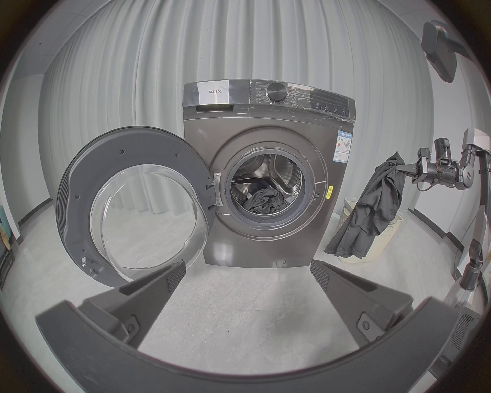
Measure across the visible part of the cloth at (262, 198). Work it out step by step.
Real size ≈ 13.3 cm
Endpoints: (259, 189), (268, 213)
Apparent size = √((268 - 259)² + (213 - 189)²) = 26 px
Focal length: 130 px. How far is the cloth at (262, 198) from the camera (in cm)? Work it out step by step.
Distance from the camera = focal length × real size / apparent size = 130 × 13.3 / 26 = 66.5 cm
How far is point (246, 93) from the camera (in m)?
0.33
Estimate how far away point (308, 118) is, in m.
0.36
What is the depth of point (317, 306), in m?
0.47
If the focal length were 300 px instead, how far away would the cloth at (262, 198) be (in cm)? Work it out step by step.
Distance from the camera = focal length × real size / apparent size = 300 × 13.3 / 26 = 153.5 cm
